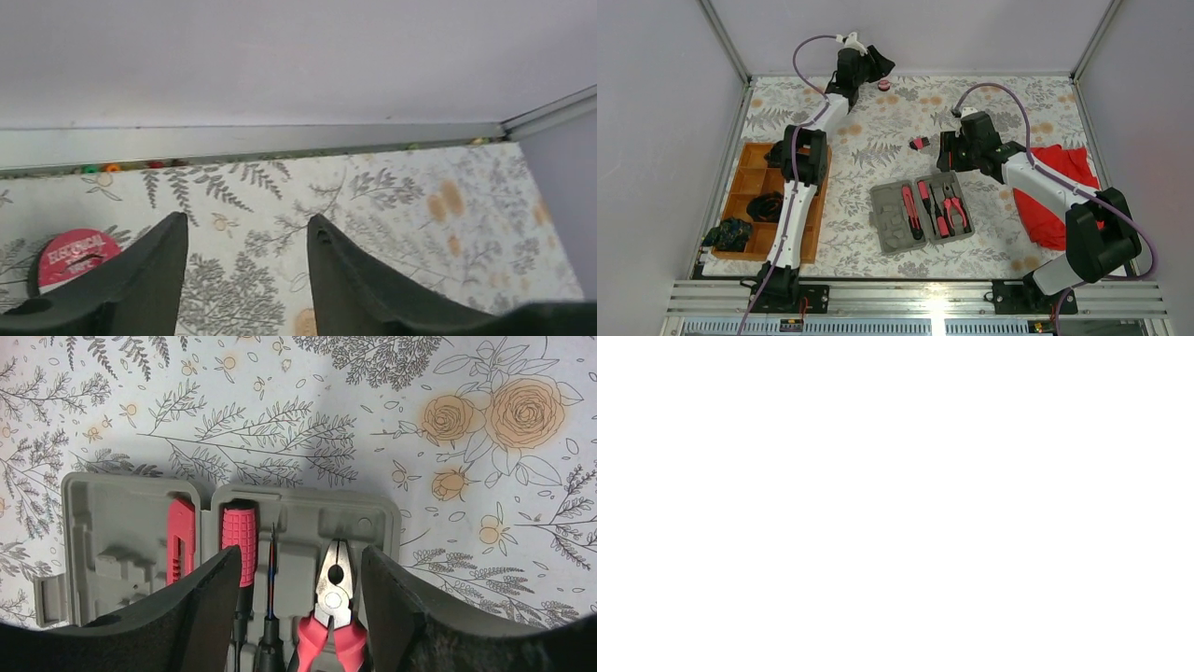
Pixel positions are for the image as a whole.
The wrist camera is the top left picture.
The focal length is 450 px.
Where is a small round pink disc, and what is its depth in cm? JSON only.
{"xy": [74, 257], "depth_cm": 19.8}
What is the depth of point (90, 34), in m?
0.159
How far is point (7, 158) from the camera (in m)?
0.206
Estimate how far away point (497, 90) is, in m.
0.445
